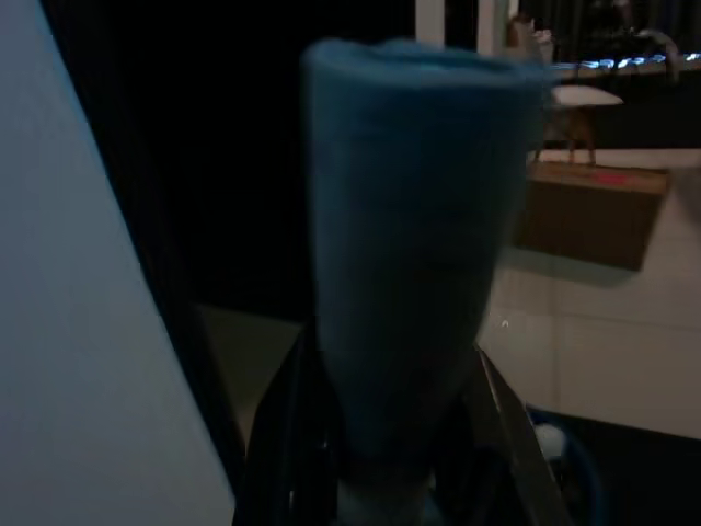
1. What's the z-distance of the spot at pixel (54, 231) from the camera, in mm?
approximately 287 millimeters
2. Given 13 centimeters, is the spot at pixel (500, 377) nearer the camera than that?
yes
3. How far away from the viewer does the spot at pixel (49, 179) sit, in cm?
approximately 28.0 centimeters
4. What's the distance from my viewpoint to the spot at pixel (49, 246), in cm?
approximately 28.6 centimeters
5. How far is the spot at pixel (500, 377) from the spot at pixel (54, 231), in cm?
approximately 30.6 centimeters
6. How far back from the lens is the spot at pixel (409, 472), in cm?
approximately 8.0 centimeters
